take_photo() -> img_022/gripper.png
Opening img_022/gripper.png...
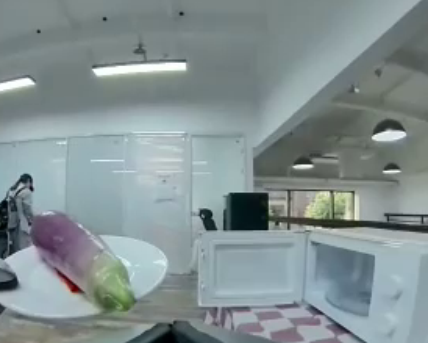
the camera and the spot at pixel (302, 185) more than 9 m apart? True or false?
false
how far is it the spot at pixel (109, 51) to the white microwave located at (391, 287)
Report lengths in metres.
4.34 m
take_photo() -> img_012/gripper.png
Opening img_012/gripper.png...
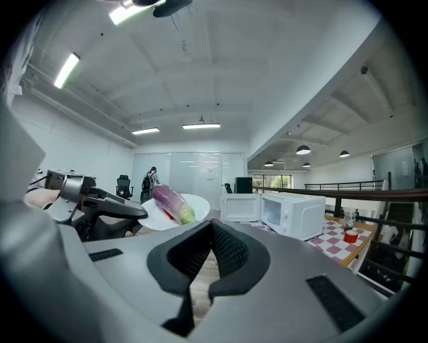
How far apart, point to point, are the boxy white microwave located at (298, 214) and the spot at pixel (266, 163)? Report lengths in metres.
5.71 m
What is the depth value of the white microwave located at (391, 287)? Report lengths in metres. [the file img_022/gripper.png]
0.39 m
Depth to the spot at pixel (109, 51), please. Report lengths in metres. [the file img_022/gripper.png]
3.53 m
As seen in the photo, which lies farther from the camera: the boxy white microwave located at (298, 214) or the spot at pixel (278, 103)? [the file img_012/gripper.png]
the spot at pixel (278, 103)
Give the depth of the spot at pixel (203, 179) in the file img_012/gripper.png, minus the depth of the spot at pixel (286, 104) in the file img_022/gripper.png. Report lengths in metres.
1.14 m
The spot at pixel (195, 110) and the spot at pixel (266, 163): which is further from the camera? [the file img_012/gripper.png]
the spot at pixel (266, 163)
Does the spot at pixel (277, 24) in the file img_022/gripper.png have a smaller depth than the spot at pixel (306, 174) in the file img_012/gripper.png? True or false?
true
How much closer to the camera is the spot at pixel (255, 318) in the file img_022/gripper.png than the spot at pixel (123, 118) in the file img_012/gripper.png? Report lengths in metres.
2.88 m
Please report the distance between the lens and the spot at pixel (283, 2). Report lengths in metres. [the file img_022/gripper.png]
2.77 m
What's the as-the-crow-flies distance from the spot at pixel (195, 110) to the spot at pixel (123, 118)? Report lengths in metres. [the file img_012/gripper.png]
3.53 m
